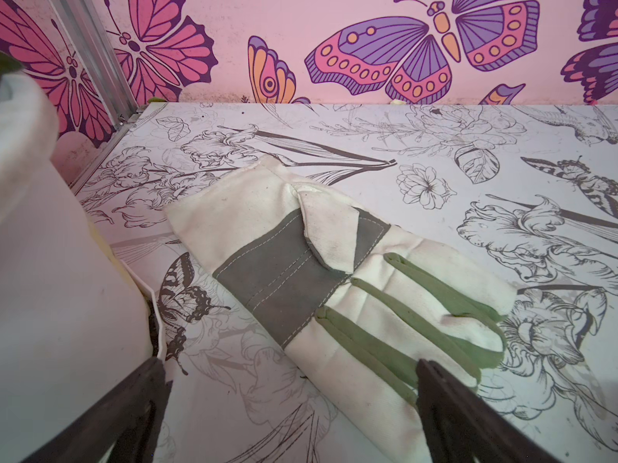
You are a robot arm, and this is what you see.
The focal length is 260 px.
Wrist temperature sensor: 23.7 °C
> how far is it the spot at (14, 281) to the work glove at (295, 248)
16.3 centimeters
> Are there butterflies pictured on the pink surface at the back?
Yes, there are.
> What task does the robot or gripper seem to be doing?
It seems to be getting ready to pick up the glove lying on the table.
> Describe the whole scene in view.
A white work glove with grey and green parts lies on a white surface decorated with line drawings of flowers and butterflies. Behind it is a pink backdrop with colourful butterflies, and a large white object stands on the left. Two dark, blurry gripper fingers reach in from the bottom edge.
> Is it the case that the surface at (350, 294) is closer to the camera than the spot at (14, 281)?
no
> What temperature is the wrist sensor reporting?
23.7 °C
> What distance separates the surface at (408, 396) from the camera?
15.1 centimeters
